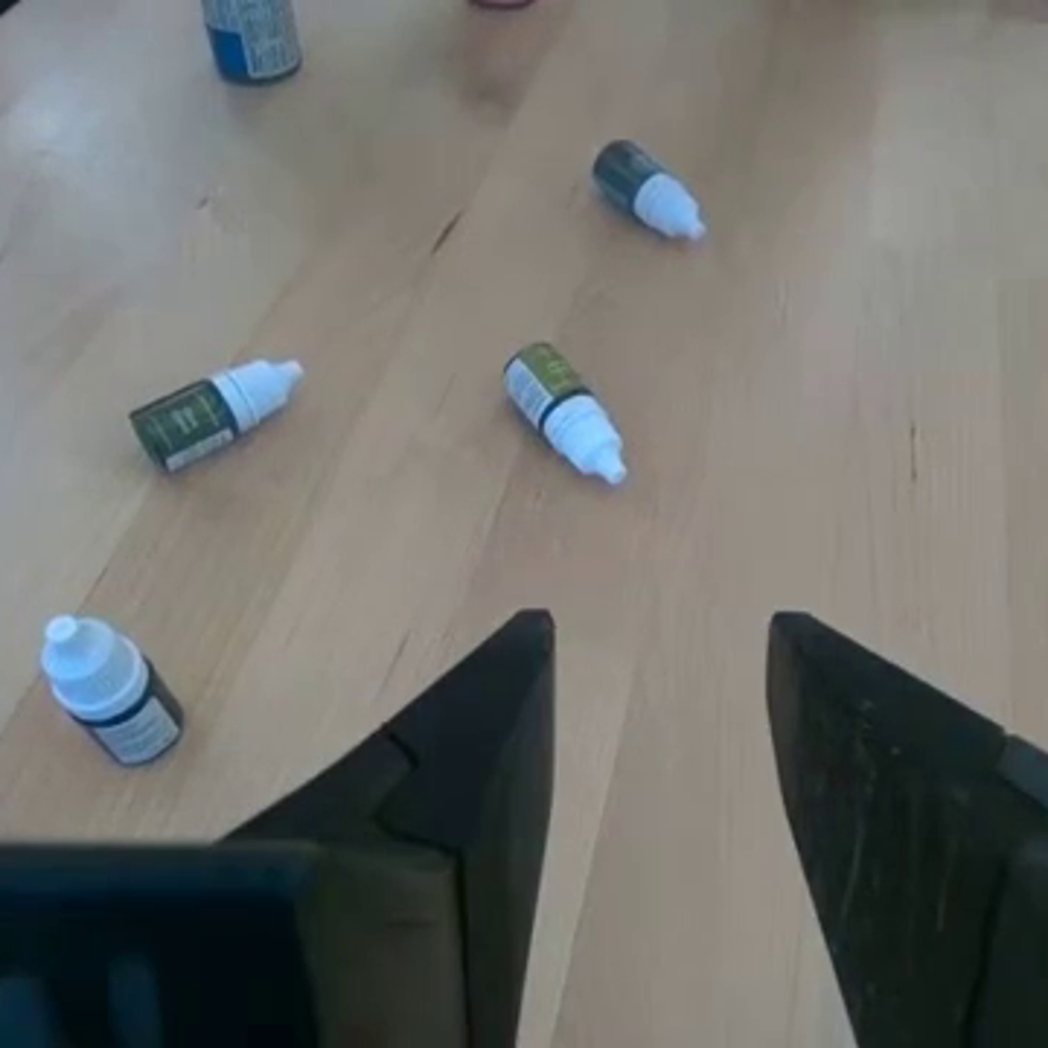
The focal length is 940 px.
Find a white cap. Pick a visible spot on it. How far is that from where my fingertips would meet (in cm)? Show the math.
Where the fingertips would meet: at (659, 684), depth ≈ 10.9 cm
White cap: at (254, 382), depth ≈ 26.3 cm
Ahead = object depth - fingertip depth = 26.3 - 10.9 = 15.4 cm
Right of the fingertips ≈ -9.9 cm
Down from the fingertips ≈ -5.8 cm
Straight-line distance = √(ahead² + right² + down²) = √(15.4² + (-9.9)² + (-5.8)²) = 19.2 cm
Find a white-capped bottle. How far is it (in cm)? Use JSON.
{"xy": [112, 694], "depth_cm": 19.1}
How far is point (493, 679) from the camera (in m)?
0.086
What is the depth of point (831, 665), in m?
0.091
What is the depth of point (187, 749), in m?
0.216
